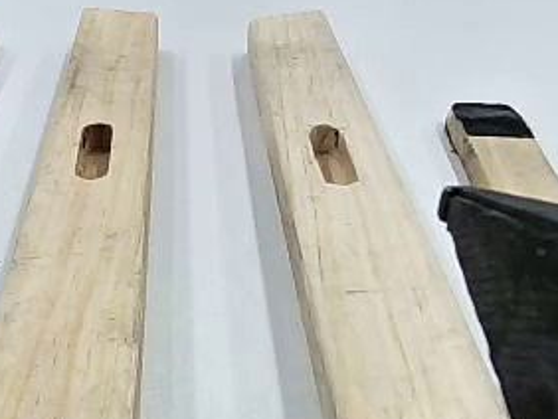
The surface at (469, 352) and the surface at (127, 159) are 11.3 centimetres apart.
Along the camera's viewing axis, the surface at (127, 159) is 19.2 centimetres out.
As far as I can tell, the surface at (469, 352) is 15.7 centimetres from the camera.
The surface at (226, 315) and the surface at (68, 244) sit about 5.2 centimetres from each other.
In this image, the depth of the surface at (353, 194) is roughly 19.8 centimetres.
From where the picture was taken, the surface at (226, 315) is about 18.1 centimetres away.
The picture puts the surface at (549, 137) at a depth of 26.8 centimetres.
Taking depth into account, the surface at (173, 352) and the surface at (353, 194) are 7.5 centimetres apart.
